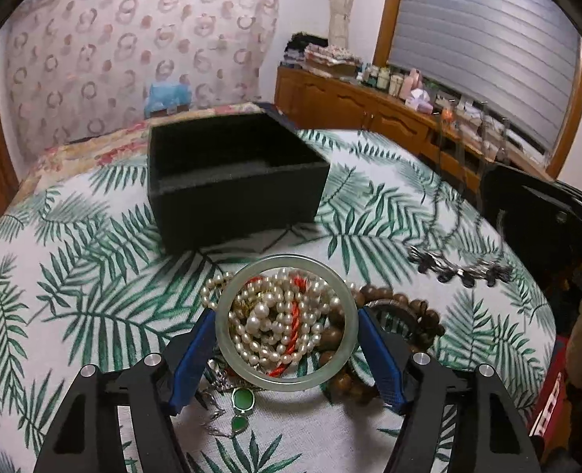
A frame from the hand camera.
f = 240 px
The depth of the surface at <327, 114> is one hundred fifty-five centimetres.
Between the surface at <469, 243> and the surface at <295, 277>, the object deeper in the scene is the surface at <469, 243>.
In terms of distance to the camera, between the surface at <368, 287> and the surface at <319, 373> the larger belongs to the surface at <368, 287>.
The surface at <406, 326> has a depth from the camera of fifteen centimetres.
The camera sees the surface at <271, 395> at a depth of eleven centimetres.
